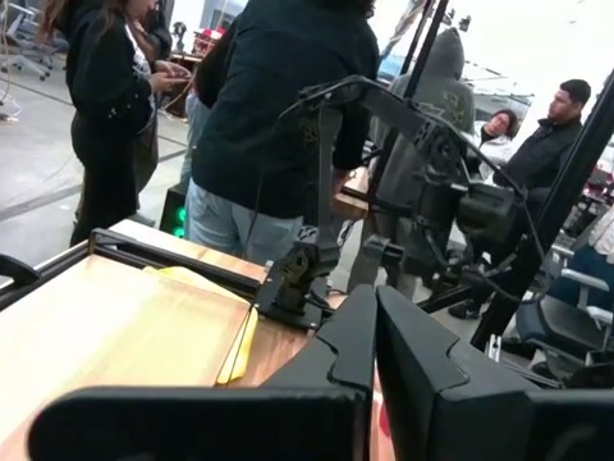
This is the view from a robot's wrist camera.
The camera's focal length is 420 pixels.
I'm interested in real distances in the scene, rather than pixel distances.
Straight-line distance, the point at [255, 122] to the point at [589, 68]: 3.64 m.
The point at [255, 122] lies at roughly 1.16 m from the camera.
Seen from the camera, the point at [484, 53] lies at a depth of 3.76 m.
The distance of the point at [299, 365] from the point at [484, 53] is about 4.39 m.
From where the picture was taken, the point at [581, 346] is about 1.88 m away.
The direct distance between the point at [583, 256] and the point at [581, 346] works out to 0.67 m.
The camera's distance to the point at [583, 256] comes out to 2.31 m.
